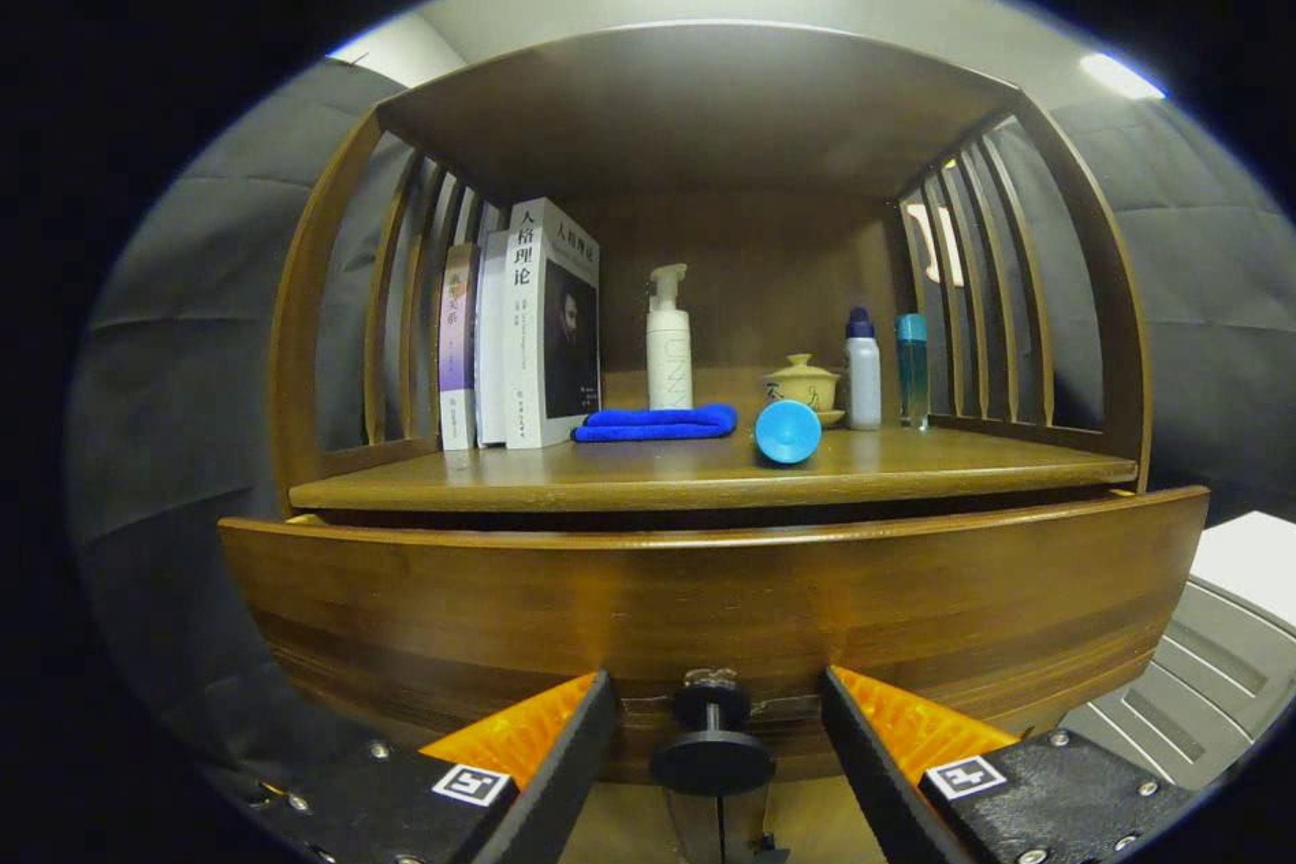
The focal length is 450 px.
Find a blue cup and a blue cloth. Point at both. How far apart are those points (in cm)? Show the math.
Blue cup: pixel (785, 432), depth ≈ 21.2 cm
Blue cloth: pixel (706, 423), depth ≈ 38.2 cm
Difference across the image ≈ 5.1 cm
Depth difference = 38.2 − 21.2 = 17.0 cm
Total distance = √(difference across the image² + depth difference²) = √(5.1² + 17.0²) = 17.7 cm
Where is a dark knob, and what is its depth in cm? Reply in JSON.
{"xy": [712, 764], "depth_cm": 10.5}
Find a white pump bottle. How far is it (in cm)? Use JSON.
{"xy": [670, 323], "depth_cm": 42.0}
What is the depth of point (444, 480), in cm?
22.5
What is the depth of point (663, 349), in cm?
42.5
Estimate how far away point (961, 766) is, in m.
0.063
